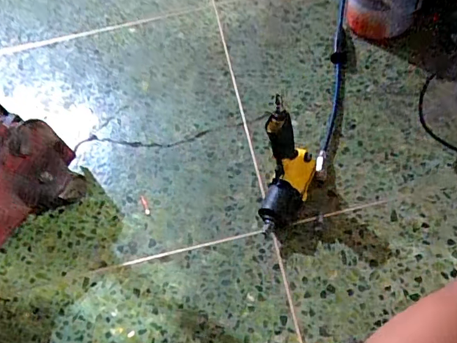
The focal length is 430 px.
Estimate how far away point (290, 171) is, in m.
0.722
